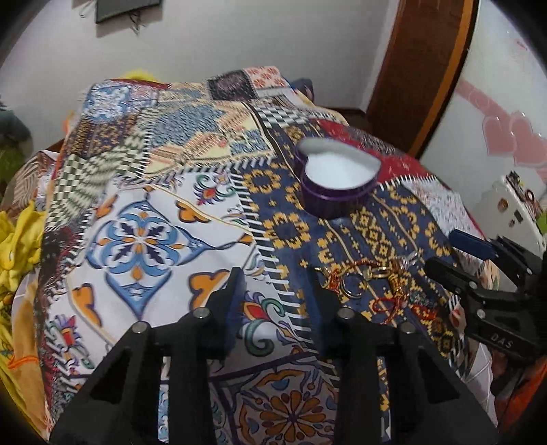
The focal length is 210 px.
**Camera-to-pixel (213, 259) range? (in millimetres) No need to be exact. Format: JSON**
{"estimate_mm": 147}

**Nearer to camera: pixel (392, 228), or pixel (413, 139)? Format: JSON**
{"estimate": "pixel (392, 228)"}

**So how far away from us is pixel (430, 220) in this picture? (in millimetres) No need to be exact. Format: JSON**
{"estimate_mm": 188}

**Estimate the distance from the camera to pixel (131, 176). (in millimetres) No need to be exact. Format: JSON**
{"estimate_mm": 199}

